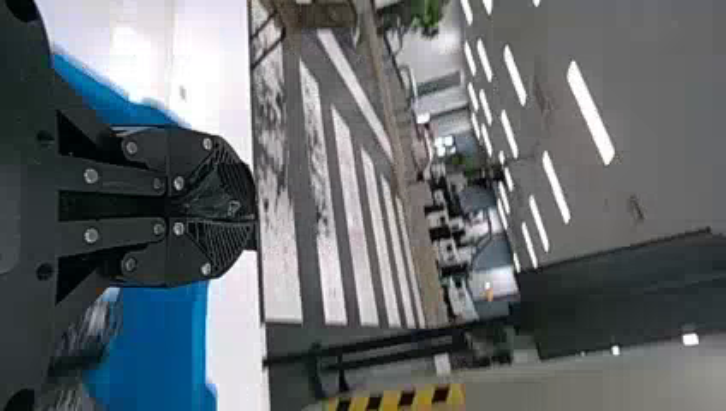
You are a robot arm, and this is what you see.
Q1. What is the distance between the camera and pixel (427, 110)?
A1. Roughly 8.37 metres

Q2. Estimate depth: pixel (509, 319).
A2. Roughly 1.31 metres

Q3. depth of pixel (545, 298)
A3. Roughly 1.37 metres

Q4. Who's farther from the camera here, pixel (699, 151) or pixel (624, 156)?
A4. Pixel (624, 156)

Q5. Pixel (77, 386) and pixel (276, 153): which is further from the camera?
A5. Pixel (276, 153)

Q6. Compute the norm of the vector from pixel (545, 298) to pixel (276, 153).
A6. Roughly 1.76 metres

